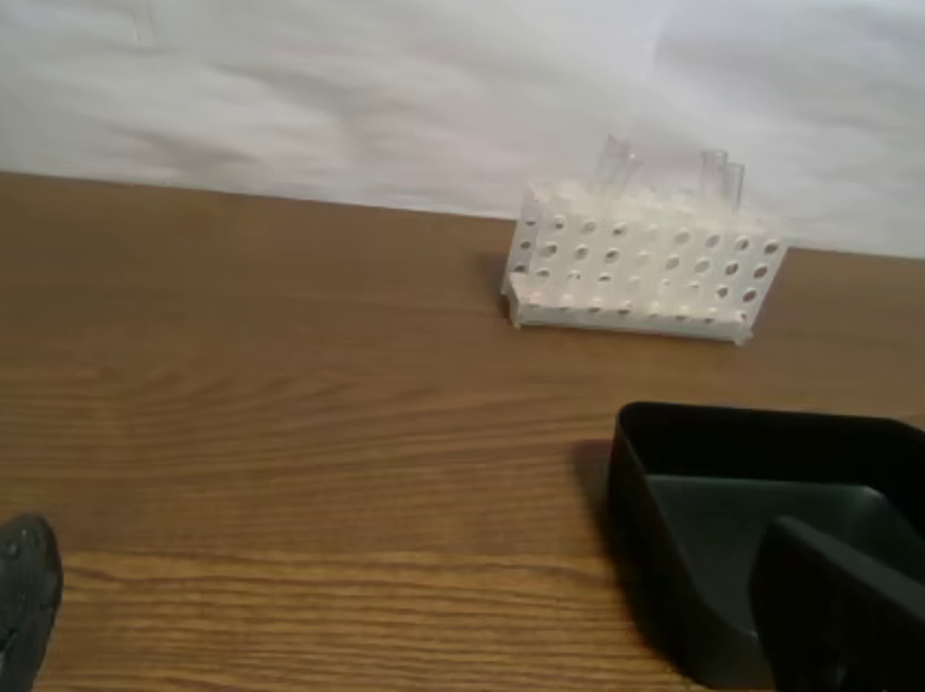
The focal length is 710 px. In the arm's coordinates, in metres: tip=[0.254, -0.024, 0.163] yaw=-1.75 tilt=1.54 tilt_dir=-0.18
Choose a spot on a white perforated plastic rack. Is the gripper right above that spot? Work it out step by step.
White perforated plastic rack: pixel (638, 262)
Where the gripper would land: below the picture
Offset right in the picture ≈ 0.154 m
Offset up in the picture ≈ 0.375 m
Picture right, in the arm's axes = (cos(yaw), sin(yaw)) = (cos(-1.75), sin(-1.75)) = (-0.178, -0.984)
Picture up, in the arm's axes = (-sin(yaw), cos(yaw)) = (0.984, -0.178)
Move = offset right × picture right + offset up × picture up = 0.154 × (-0.178, -0.984) + 0.375 × (0.984, -0.178) = (0.342, -0.218) m
Target = tip + move = (0.254, -0.024) + (0.342, -0.218) = (0.596, -0.242) m
Length of the move = √(0.342² + (-0.218)²) = 0.406 m
Lined up (within 0.02 m)? 0.406 ≥ 0.02, so no
